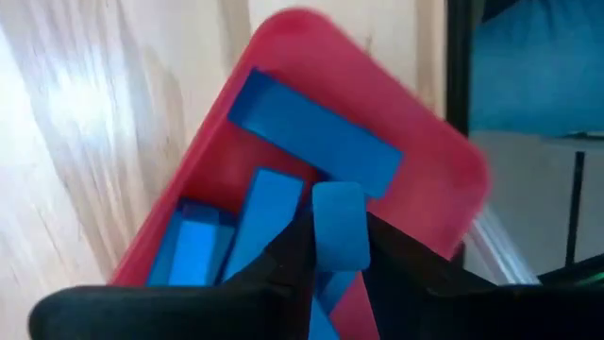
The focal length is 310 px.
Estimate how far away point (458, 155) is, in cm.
14.8
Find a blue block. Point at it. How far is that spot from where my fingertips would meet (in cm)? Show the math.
Where the fingertips would meet: pixel (333, 226), depth: about 11.0 cm
Blue block: pixel (340, 227), depth: about 8.2 cm
Forward = object depth - fingertip depth = 8.2 - 11.0 = -2.8 cm
Right of the fingertips: about -0.1 cm
Down from the fingertips: about -0.4 cm
Distance = sqrt(forward^2 + right^2 + down^2) = sqrt((-2.8)^2 + (-0.1)^2 + (-0.4)^2) = 2.8 cm
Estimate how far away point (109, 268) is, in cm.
16.1
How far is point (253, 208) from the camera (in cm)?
14.6
